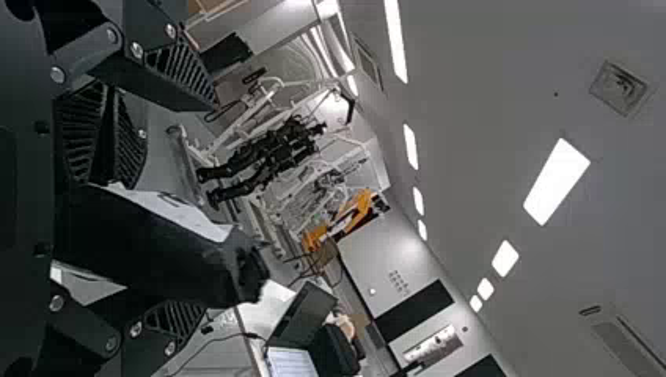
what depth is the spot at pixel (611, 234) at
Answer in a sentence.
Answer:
The camera is separated from the spot at pixel (611, 234) by 2.64 m.
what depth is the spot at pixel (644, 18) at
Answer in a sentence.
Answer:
The camera is separated from the spot at pixel (644, 18) by 1.65 m.
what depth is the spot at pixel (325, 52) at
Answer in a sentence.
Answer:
The camera is separated from the spot at pixel (325, 52) by 6.24 m.
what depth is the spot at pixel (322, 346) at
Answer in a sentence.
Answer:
The camera is separated from the spot at pixel (322, 346) by 1.28 m.
